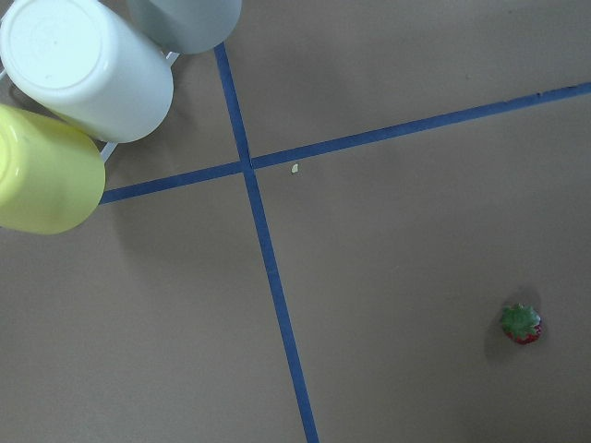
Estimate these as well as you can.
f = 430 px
Measure the point at [96, 239] to the point at [534, 329], straight line.
A. 0.364 metres B. 0.760 metres

A. 0.364 metres

Depth reading at the point at [322, 272]?
A. 0.365 metres B. 0.181 metres

A. 0.365 metres

Distance from the point at [260, 226] to the point at [322, 272]?
A. 0.119 metres B. 0.020 metres C. 0.036 metres D. 0.066 metres

D. 0.066 metres

The point at [277, 92] — depth?
A. 0.366 metres B. 0.621 metres

A. 0.366 metres

Camera distance of the point at [260, 226]?
A. 0.170 metres B. 0.363 metres

B. 0.363 metres

What's the depth to the point at [534, 329]?
A. 0.182 metres B. 0.345 metres

B. 0.345 metres

how far away is the point at [395, 144] from the camera in this shot
A. 0.189 metres B. 0.371 metres

B. 0.371 metres

